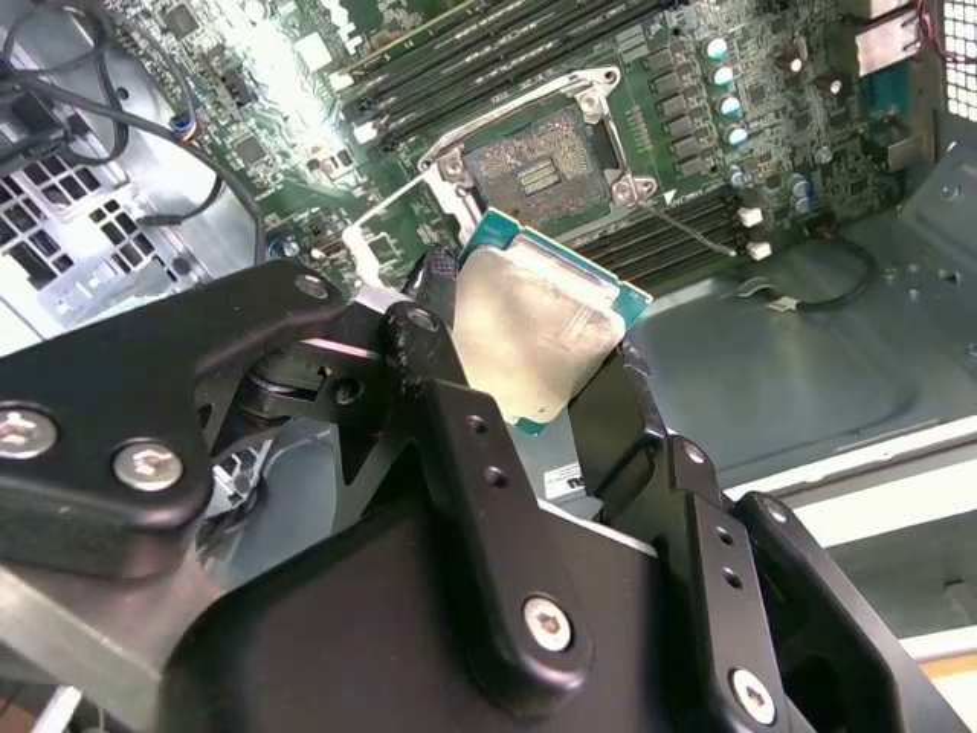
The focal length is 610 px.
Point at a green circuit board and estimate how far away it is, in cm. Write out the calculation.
Pixel: (290, 77)
Opposite edges: (203, 144), (877, 144)
Size in the image = 877 - 203 = 674 px
Actual size ≈ 31.9 cm
Depth = focal length · actual size / size in the image = 610 · 31.9 / 674 = 28.9 cm
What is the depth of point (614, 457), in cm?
13.1
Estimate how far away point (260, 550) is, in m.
0.32
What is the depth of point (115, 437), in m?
0.06
